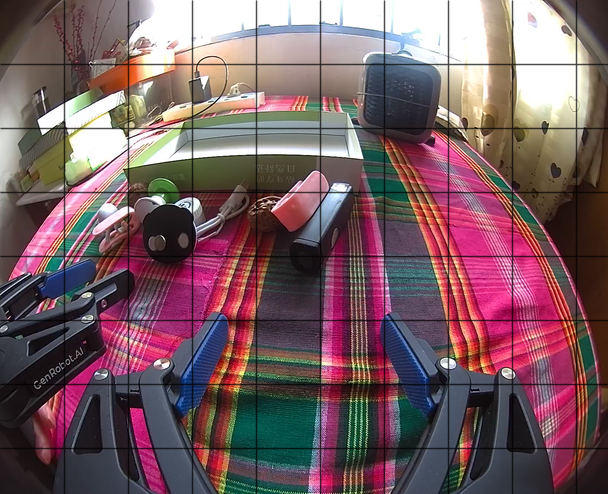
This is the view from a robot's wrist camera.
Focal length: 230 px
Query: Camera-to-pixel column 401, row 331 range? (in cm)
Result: 9.0
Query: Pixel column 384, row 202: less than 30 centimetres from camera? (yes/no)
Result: Yes
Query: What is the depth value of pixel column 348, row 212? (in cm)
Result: 16.0
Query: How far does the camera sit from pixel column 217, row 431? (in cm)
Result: 8.1
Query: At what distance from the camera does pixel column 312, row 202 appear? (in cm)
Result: 14.1
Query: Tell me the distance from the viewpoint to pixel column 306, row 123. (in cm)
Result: 27.9
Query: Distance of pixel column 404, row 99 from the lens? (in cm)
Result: 24.5
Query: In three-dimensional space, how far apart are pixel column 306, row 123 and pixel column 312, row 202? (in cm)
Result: 19.8
